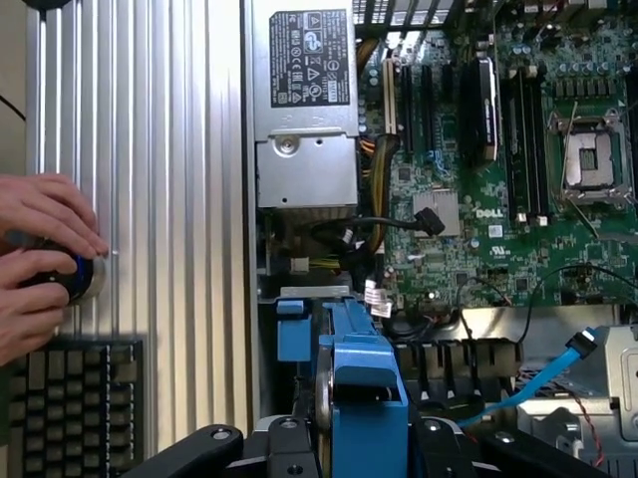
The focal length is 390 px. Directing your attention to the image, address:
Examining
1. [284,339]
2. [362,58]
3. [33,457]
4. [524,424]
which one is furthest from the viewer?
[33,457]

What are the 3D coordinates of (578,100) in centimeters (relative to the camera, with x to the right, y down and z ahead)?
(26.5, -14.6, 39.4)

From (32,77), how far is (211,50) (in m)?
0.205

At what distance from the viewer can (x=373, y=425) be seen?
0.101 metres

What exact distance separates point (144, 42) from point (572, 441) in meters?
0.534

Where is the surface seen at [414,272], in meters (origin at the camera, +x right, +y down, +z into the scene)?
(0.095, 0.029, 0.390)

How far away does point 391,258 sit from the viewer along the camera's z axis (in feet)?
1.285

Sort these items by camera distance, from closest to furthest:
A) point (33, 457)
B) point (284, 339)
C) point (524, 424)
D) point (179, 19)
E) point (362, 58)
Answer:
point (284, 339)
point (524, 424)
point (362, 58)
point (33, 457)
point (179, 19)

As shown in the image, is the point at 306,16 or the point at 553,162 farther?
the point at 553,162

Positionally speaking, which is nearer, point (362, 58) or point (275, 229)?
point (275, 229)

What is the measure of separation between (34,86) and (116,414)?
0.369 metres

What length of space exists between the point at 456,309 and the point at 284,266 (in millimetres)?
214

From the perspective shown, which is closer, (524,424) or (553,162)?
(524,424)

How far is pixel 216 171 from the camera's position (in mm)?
428

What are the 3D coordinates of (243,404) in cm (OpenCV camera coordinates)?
(-7.8, 17.0, 41.1)

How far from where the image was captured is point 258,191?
250 millimetres

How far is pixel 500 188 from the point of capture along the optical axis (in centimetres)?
39.3

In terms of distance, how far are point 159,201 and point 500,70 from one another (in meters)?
0.383

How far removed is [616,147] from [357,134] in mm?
311

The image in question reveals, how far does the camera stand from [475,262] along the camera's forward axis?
38.9cm

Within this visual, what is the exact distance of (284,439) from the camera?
0.090 m

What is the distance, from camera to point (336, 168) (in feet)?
0.819

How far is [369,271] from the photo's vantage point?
13.50 inches
